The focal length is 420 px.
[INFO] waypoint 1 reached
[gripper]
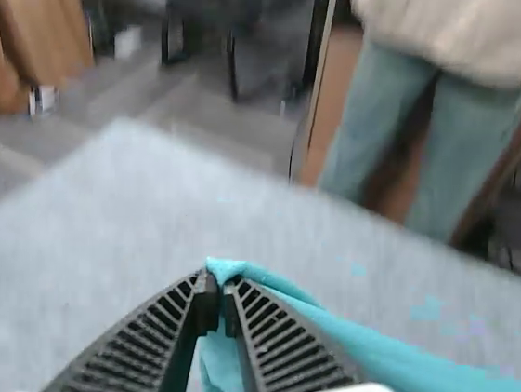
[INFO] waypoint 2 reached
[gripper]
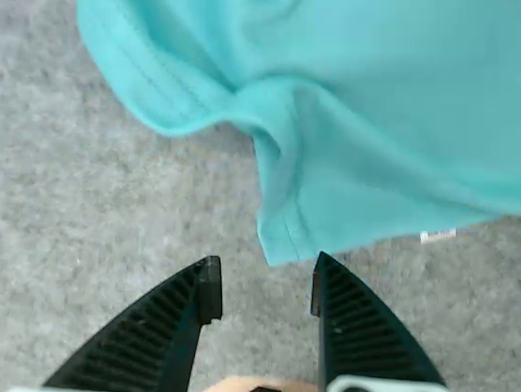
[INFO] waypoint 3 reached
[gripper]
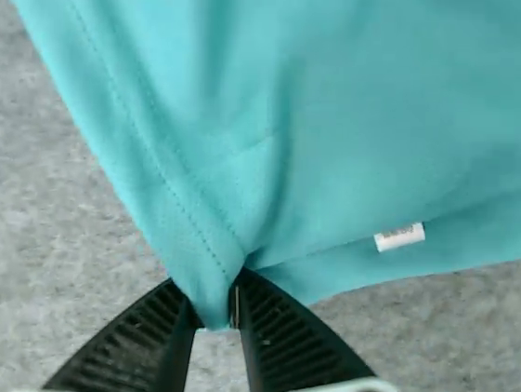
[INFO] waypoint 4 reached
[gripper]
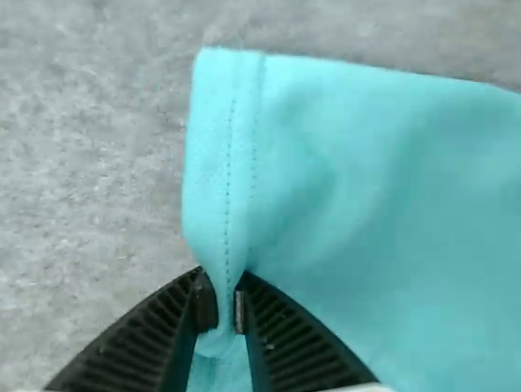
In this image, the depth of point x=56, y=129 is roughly 0.13m.
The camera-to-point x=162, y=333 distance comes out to 0.09m.
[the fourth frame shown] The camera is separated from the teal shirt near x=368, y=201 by 0.13m.
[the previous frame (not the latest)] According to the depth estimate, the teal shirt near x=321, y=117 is 0.12m from the camera.
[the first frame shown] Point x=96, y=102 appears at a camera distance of 1.88m.
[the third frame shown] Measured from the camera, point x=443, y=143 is 0.12m away.
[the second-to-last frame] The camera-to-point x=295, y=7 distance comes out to 0.10m.
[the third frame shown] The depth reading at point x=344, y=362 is 0.08m.
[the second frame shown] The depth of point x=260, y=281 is 0.18m.
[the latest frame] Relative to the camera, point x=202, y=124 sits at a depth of 0.12m.
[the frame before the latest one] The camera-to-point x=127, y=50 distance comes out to 0.11m.
